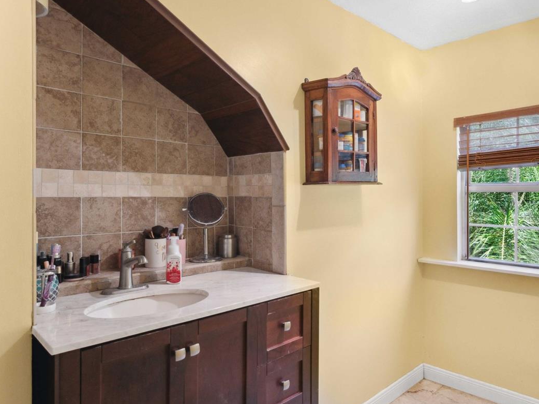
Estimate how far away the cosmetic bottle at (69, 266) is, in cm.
155.7
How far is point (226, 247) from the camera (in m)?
2.10
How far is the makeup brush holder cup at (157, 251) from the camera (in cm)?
177.2
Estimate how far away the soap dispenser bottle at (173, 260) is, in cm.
168.0
